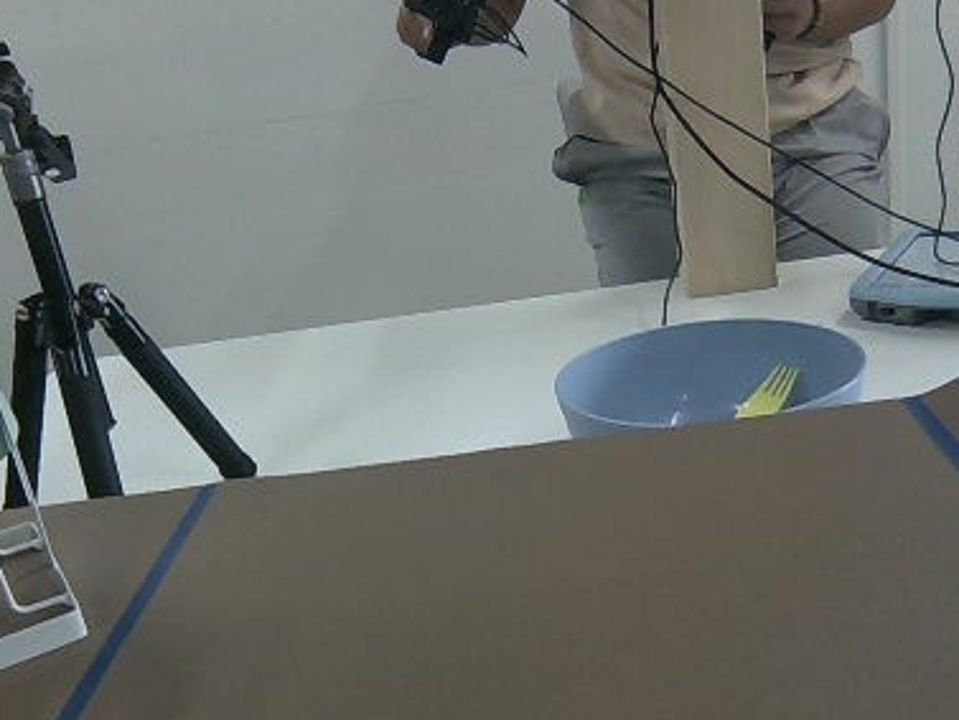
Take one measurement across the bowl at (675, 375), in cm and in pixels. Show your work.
True span: about 19.7 cm
Edges: (555, 391), (863, 351)
Span in the image = sqrt((863 - 555)^2 + (391 - 351)^2) = 311 px
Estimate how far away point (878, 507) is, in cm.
54.0
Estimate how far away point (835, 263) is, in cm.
127.4
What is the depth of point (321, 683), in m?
0.477
